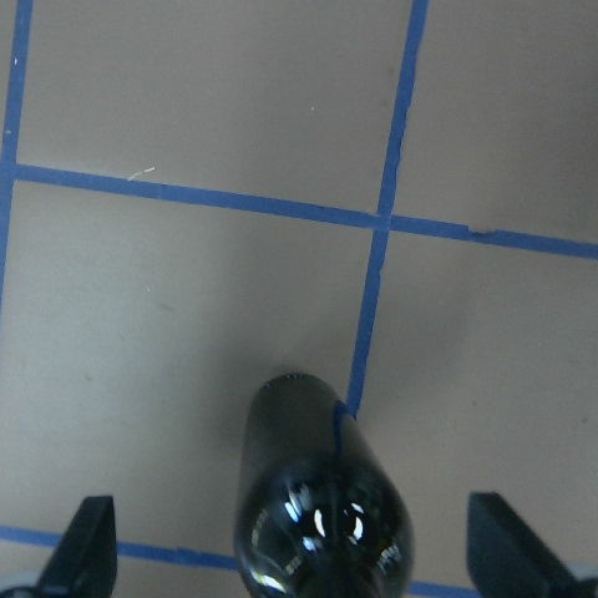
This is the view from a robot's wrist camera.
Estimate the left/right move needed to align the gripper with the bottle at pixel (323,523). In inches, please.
right 0.6
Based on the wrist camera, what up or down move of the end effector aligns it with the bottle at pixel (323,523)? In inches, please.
down 1.1
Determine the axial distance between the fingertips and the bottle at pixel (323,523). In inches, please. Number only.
1.7
